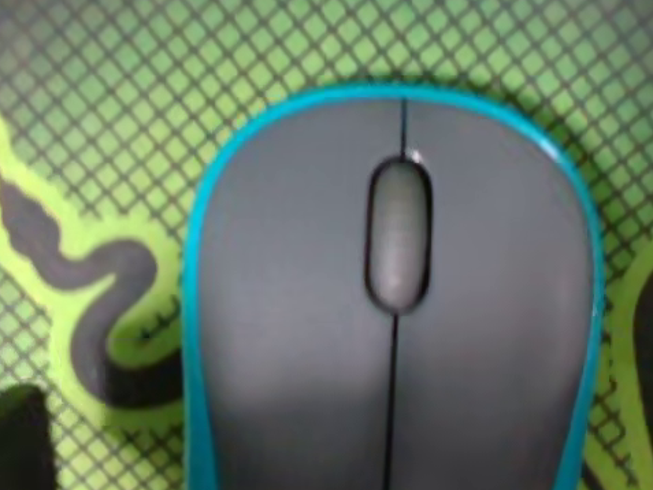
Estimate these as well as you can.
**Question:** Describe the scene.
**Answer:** A grey computer mouse with a blue-green rim is seen from above, resting on a green patterned mat. The mat has a dark criss-cross grid and a dark snake-like design outlined in bright yellow-green. Part of a dark shape shows at the lower left edge.

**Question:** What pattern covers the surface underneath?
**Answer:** It has a dark criss-cross grid on green, along with dark snake-like shapes.

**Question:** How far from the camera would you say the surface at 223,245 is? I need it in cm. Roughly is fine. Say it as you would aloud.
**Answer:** Eleven centimetres.

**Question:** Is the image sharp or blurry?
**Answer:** Blurry

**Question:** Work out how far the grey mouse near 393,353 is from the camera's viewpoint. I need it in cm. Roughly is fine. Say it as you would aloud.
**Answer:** Eleven centimetres.

